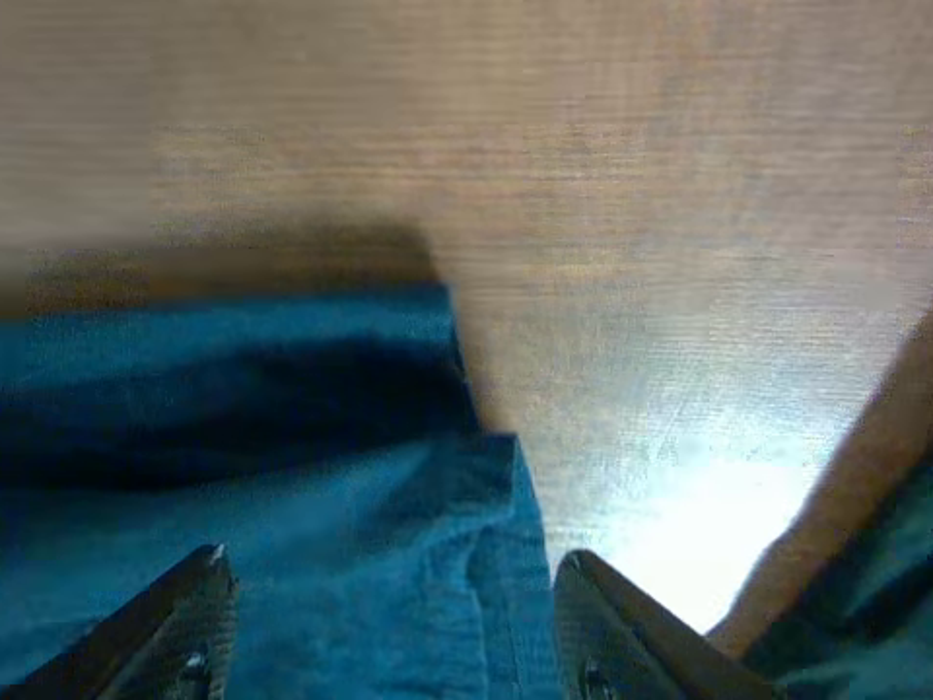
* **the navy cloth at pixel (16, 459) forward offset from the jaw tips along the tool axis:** 9.0 centimeters
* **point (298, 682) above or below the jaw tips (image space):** below
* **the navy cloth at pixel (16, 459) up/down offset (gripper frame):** 4.2 centimeters down
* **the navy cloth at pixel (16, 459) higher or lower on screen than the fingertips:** higher
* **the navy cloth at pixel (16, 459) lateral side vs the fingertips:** left
